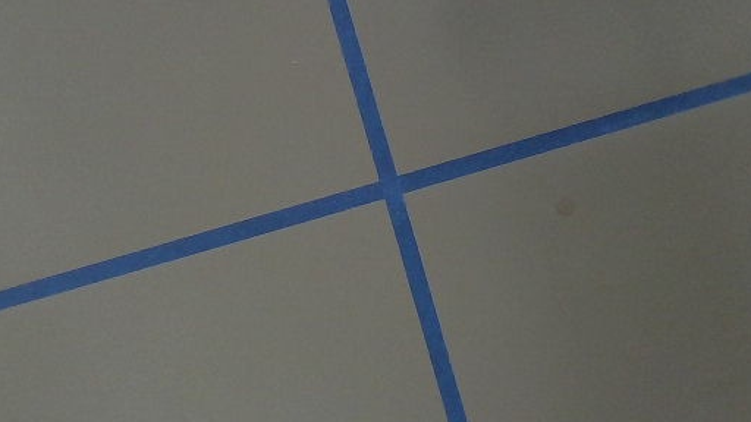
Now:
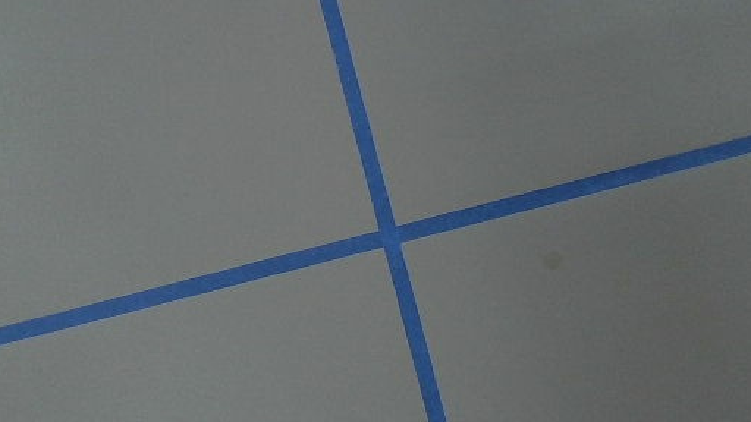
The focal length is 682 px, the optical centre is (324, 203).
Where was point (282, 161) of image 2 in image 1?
[271, 108]
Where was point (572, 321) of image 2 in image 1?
[587, 271]
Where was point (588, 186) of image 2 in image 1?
[602, 126]
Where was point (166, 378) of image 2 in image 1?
[152, 348]
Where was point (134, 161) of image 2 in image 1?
[107, 113]
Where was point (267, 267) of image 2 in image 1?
[258, 224]
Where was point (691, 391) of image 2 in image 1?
[713, 341]
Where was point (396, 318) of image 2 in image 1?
[400, 275]
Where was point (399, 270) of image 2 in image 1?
[402, 223]
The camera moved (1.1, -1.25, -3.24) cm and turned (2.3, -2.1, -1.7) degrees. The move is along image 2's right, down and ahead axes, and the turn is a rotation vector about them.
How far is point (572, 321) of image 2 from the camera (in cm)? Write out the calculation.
In image 1: (587, 271)
Lens distortion: small
With the camera's turn undone = (587, 271) rotated by (-2.3, 2.1, 1.7) degrees = (615, 308)
Shift in x = 615 - 572 = 43 px
Pixels from centre = 615 - 324 = 291 px
Depth = (focal length * move right - pixels from centre * move ahead) / shift = (682 * 1.1 - 291 * (-3.24)) / 43 = (750.2 - (-942.84)) / 43 = 1693.04 / 43 = 39.4 cm
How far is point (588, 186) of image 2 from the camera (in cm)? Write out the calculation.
In image 1: (602, 126)
Lens distortion: small
With the camera's turn undone = (602, 126) rotated by (-2.3, 2.1, 1.7) degrees = (632, 161)
Shift in x = 632 - 588 = 44 px
Pixels from centre = 632 - 324 = 308 px
Depth = (focal length * move right - pixels from centre * move ahead) / shift = (682 * 1.1 - 308 * (-3.24)) / 44 = (750.2 - (-997.92)) / 44 = 1748.12 / 44 = 39.7 cm
